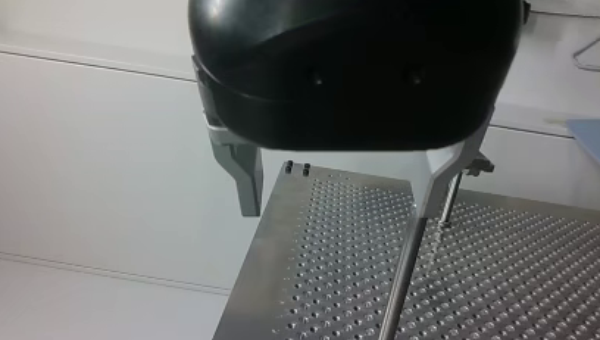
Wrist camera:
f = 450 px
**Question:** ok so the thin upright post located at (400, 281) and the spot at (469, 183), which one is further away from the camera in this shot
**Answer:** It's the spot at (469, 183).

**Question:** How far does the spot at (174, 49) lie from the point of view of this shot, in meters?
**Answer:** I'd say 1.405 meters.

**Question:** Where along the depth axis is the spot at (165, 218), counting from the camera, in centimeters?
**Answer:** I'd say 137.3 centimeters.

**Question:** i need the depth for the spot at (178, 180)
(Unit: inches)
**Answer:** Somewhere near 52.0 inches.

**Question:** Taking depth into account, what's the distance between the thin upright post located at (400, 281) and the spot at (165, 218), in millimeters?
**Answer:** I'd say 1180 millimeters.

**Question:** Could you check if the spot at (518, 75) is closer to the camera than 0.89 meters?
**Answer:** no

